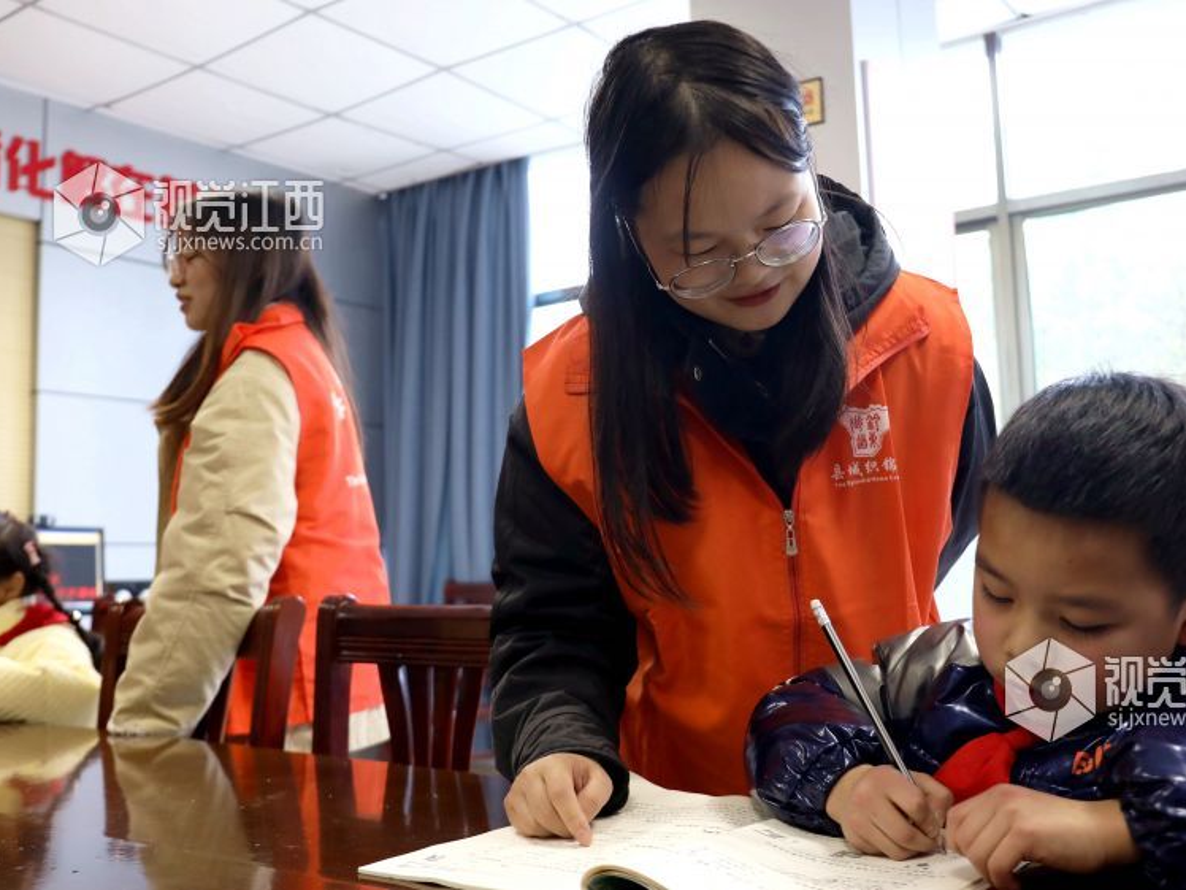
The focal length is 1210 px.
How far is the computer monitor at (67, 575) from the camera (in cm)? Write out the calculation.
Edges: (75, 527), (75, 612)
Physical span ≈ 27.0 cm
Span in the image = 612 − 527 = 85 px
Depth = focal length × physical span / span in the image = 1210 × 27.0 / 85 = 384.4 cm
